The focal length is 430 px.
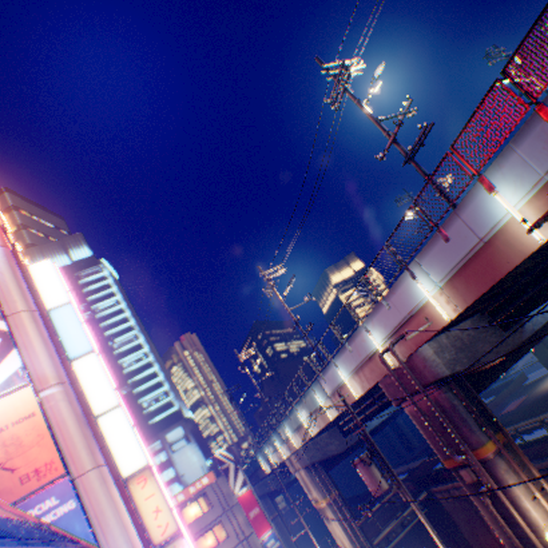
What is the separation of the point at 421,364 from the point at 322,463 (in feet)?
76.3

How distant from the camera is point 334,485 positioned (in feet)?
113

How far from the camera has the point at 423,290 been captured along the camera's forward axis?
15.6 metres

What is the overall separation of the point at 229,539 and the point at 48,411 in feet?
92.2

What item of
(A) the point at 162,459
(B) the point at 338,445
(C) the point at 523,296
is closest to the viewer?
(C) the point at 523,296

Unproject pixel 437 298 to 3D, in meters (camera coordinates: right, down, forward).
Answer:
(6.13, 0.91, 15.30)

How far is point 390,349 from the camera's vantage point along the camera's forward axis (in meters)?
17.4

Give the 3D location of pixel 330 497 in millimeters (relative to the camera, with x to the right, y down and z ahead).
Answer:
(4677, 17579, 33726)

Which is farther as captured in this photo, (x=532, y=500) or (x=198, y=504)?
(x=198, y=504)

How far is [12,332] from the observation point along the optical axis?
23037 millimetres

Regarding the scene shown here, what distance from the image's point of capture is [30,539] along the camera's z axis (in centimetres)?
1038

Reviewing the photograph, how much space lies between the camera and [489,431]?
1540cm

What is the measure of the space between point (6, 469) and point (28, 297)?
895cm

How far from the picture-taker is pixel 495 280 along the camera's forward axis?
1280 centimetres

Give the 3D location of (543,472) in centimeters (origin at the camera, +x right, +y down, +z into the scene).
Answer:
(1665, 1220, 2500)

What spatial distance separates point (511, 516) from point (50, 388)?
20981 mm

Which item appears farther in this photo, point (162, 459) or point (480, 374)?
point (162, 459)

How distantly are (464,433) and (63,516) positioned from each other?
1648 cm

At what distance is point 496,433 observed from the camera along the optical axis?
15657mm

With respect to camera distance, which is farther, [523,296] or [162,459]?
[162,459]

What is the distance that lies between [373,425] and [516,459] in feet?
73.5

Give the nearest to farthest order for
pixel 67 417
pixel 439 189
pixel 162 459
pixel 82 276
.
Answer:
pixel 439 189 < pixel 67 417 < pixel 162 459 < pixel 82 276

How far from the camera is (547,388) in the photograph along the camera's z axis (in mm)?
39434
